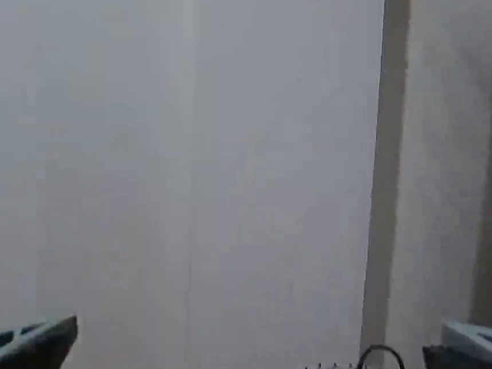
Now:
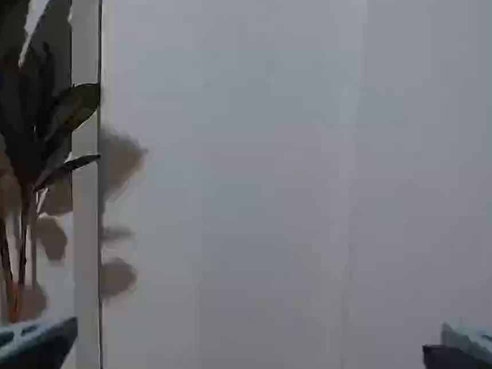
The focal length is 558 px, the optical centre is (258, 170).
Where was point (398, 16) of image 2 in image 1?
[225, 24]
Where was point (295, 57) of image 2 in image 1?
[129, 64]
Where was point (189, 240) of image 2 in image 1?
[27, 251]
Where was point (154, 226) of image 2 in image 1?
out of view
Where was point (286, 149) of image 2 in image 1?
[123, 155]
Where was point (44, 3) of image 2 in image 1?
out of view
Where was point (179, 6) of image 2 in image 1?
[10, 11]
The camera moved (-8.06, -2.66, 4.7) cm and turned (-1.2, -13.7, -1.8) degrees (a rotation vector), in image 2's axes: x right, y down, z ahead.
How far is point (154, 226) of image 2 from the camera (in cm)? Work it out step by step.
In image 1: out of view, so can't triangulate
Estimated depth ~ 174.3 cm
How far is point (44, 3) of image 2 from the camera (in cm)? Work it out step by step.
In image 1: out of view, so can't triangulate
Estimated depth ~ 146.2 cm
